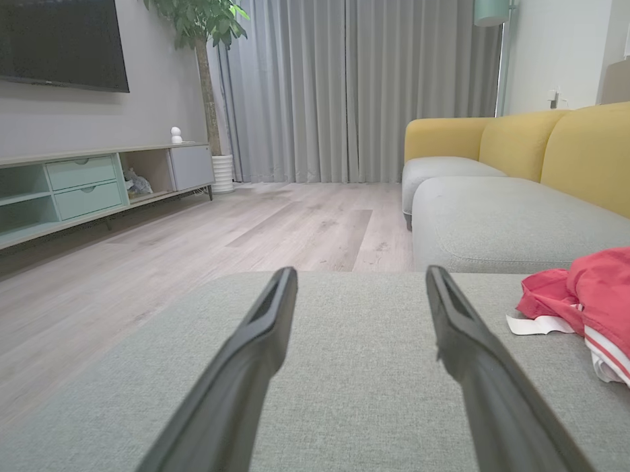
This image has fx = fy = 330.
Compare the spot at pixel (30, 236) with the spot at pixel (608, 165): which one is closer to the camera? The spot at pixel (608, 165).
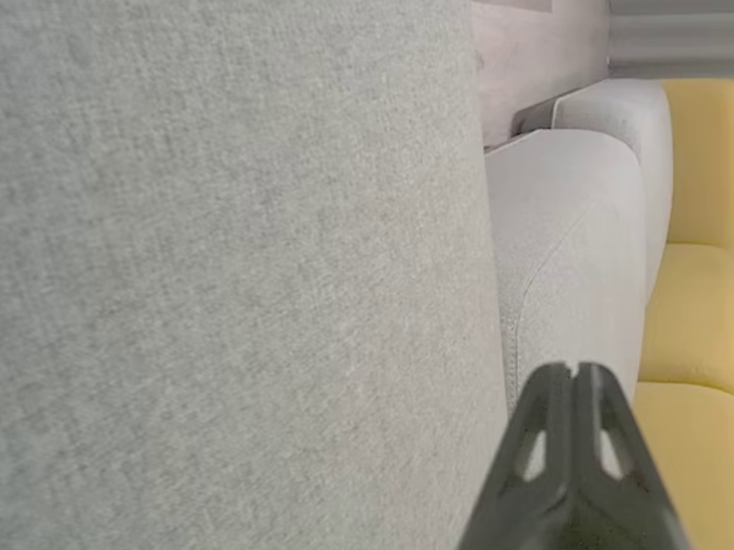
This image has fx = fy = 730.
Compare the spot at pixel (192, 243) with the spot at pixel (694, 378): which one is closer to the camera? The spot at pixel (192, 243).
